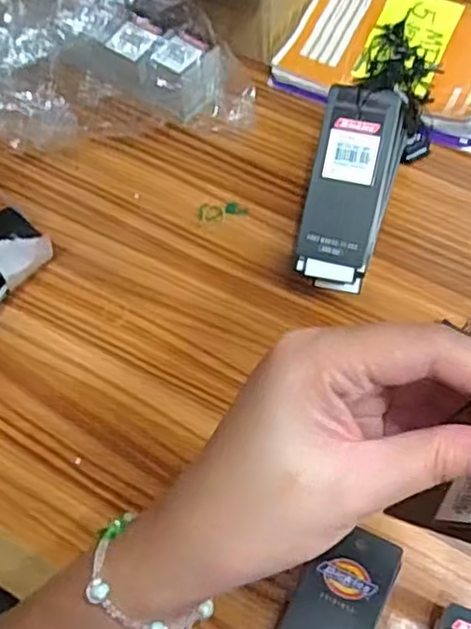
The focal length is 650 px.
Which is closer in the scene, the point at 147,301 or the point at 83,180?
the point at 147,301

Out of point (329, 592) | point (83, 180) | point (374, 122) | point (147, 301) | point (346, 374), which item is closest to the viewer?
point (346, 374)

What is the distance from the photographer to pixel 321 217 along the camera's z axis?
1.496 feet

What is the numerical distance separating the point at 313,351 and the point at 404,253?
13.89 inches

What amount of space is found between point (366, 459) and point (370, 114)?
31.7 cm

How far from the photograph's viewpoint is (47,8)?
21.91 inches

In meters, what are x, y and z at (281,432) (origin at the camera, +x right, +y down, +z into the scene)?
(0.014, 0.035, 0.190)

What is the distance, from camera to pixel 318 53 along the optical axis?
24.16 inches

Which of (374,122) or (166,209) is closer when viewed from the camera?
(374,122)

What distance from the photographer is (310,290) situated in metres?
0.507

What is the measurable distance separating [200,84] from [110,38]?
8.6 centimetres

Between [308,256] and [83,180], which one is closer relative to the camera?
[308,256]

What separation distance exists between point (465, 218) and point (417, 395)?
352mm

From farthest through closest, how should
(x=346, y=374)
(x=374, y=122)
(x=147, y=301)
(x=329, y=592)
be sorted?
1. (x=147, y=301)
2. (x=374, y=122)
3. (x=329, y=592)
4. (x=346, y=374)

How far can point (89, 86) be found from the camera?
522 mm

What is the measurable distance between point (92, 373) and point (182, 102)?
0.844 ft

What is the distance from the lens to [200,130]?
23.69 inches

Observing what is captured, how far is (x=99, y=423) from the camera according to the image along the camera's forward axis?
462 millimetres

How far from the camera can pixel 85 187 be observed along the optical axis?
0.568 meters

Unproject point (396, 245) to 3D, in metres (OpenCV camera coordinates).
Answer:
(0.132, -0.056, 0.522)

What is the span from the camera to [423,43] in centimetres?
60.2

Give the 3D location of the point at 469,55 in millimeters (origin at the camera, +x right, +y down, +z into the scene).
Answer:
(216, -239, 591)

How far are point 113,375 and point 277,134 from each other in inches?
10.84
